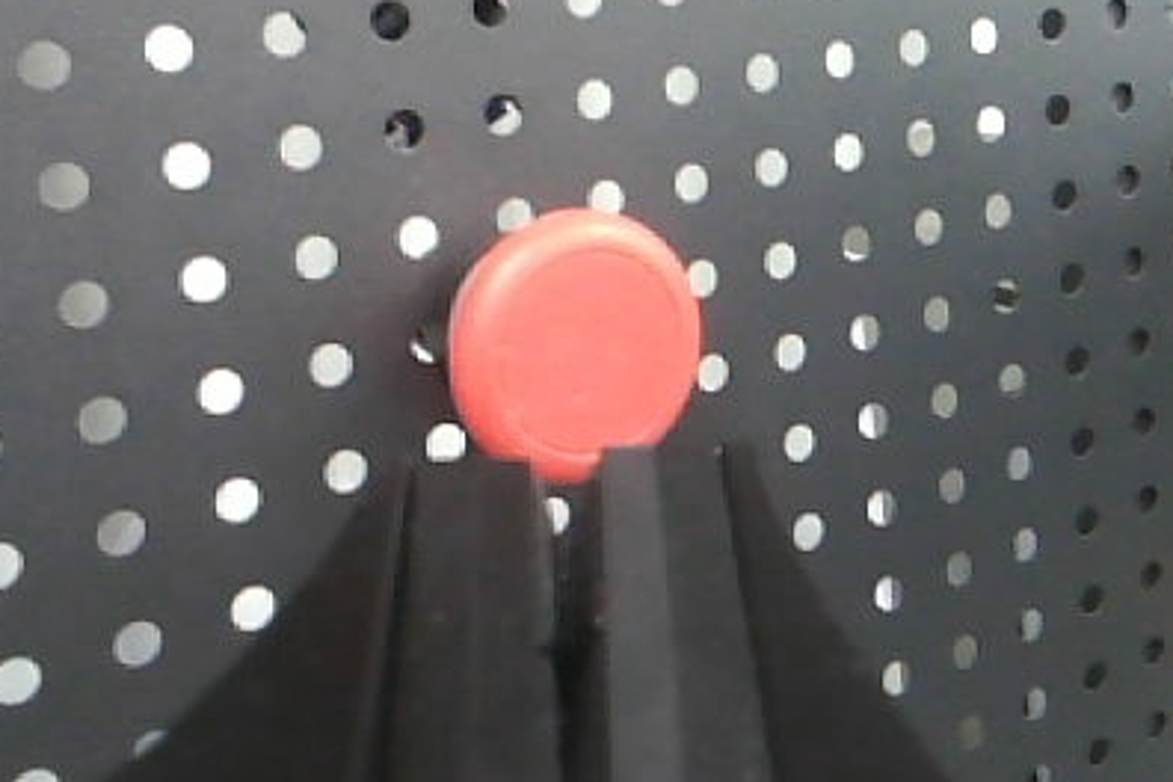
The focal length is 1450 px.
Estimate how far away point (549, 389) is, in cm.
21.0
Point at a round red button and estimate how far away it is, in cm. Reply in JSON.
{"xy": [573, 339], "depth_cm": 20.9}
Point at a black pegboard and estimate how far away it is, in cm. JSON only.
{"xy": [34, 69], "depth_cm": 19.0}
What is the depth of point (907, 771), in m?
0.076
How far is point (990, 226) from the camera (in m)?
0.268
